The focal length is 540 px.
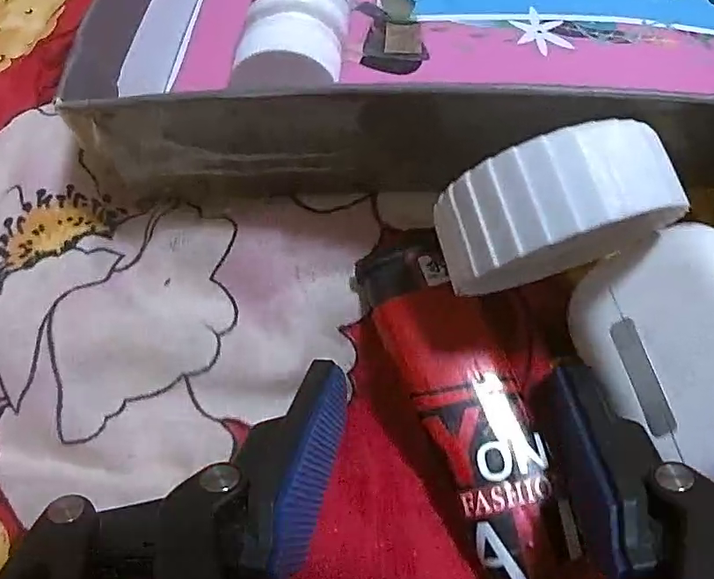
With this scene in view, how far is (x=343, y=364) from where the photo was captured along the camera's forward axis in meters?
0.12

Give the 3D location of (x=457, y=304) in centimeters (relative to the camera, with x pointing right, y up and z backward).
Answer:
(2.1, -0.3, -11.3)

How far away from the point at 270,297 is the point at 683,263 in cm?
9.0

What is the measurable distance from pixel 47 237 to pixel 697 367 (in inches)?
5.92

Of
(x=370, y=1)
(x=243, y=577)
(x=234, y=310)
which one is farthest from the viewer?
(x=370, y=1)

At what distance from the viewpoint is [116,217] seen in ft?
0.42

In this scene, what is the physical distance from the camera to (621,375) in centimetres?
10.1

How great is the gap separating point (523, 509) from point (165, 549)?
64 mm

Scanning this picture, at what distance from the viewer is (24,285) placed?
11.2 cm

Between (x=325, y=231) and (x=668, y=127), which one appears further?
(x=325, y=231)

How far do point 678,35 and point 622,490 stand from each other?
13.7 centimetres

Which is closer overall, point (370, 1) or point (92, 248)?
point (92, 248)

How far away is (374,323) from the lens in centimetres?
11.9

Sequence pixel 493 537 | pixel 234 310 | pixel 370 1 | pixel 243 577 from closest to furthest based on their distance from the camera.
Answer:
pixel 243 577 → pixel 493 537 → pixel 234 310 → pixel 370 1

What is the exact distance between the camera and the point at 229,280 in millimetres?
121

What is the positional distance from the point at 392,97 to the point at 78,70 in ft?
0.24

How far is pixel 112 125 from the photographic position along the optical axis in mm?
103

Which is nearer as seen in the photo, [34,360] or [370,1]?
[34,360]

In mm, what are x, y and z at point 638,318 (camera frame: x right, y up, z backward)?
(57, -7, -100)

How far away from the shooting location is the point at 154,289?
0.387ft

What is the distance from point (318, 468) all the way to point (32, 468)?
67mm

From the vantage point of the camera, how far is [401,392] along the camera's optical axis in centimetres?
11.3

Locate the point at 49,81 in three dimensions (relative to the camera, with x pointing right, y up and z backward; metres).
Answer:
(-0.104, 0.063, -0.147)
